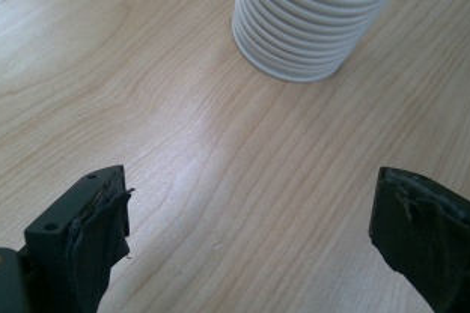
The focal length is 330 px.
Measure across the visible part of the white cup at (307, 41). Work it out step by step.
Actual span ~ 6.5 cm
Edge pixels: (235, 41), (357, 41)
Span in the image = 357 - 235 = 122 px
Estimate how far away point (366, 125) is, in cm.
18.4
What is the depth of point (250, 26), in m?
0.171
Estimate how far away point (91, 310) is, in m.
0.073
